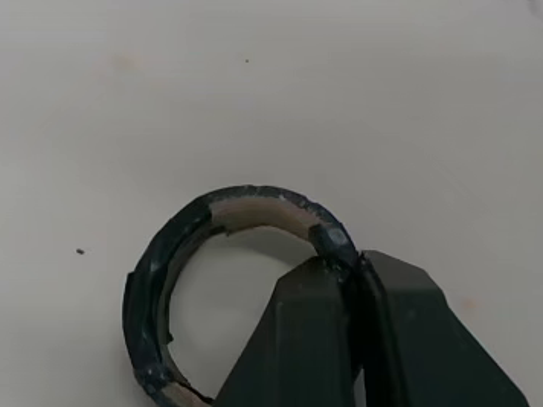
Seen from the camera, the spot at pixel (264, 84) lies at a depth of 13 cm.
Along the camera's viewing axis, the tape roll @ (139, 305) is 9 cm out.
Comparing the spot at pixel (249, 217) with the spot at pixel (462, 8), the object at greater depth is the spot at pixel (462, 8).
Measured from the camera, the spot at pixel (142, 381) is 9 cm away.
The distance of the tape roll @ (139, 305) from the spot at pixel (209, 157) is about 4 cm.
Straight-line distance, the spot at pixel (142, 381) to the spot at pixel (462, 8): 10 cm.
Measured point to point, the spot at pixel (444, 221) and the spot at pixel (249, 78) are 5 cm apart.
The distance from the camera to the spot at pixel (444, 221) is 11 cm.
